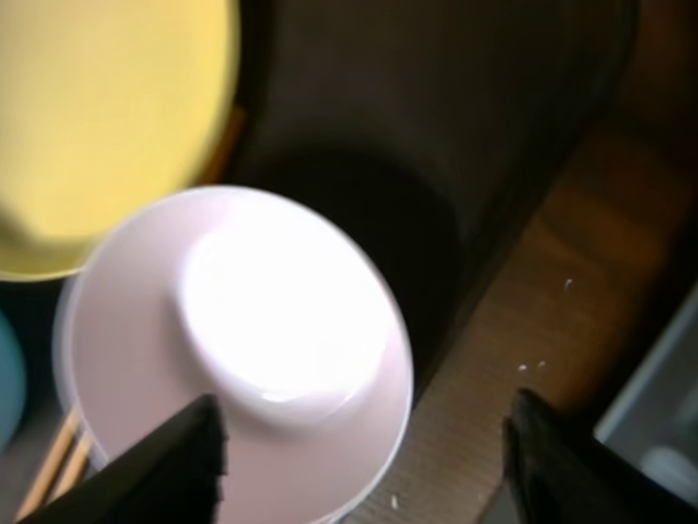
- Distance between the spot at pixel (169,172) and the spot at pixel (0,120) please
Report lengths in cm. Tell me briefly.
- Approximately 8.3 cm.
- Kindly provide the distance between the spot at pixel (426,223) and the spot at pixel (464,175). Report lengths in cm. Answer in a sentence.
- That's roughly 2.3 cm.
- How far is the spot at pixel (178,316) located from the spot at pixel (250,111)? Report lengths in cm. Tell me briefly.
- Estimated: 9.2 cm.
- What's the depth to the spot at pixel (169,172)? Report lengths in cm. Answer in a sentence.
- I'd say 19.5 cm.
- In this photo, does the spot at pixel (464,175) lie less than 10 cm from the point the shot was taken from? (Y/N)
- N.
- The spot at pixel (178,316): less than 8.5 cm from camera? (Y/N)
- N.
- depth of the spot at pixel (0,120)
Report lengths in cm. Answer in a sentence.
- The camera is 20.7 cm from the spot at pixel (0,120).
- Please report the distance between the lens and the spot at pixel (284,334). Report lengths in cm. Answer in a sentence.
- I'd say 20.0 cm.
